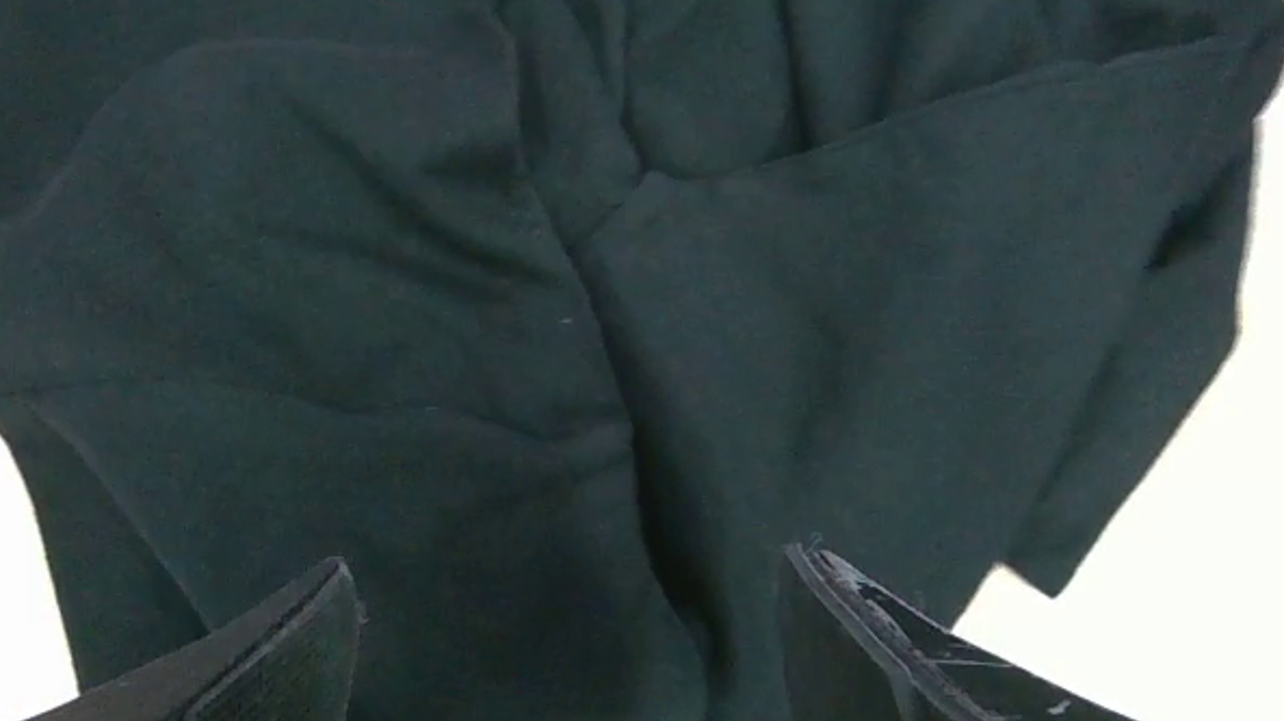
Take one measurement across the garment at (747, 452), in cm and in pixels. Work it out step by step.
Physical span ≈ 30.1 cm
Edges: (14, 452), (1155, 452)
Apparent span = 1155 − 14 = 1141 px
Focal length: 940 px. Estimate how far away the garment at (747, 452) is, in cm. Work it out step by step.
Distance = focal length × physical span / apparent span = 940 × 30.1 / 1141 = 24.8 cm
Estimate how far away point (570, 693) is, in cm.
20.2
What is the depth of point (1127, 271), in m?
0.235
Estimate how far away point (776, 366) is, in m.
0.217
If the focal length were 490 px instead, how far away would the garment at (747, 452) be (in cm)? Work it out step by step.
Distance = focal length × physical span / apparent span = 490 × 30.1 / 1141 = 12.9 cm
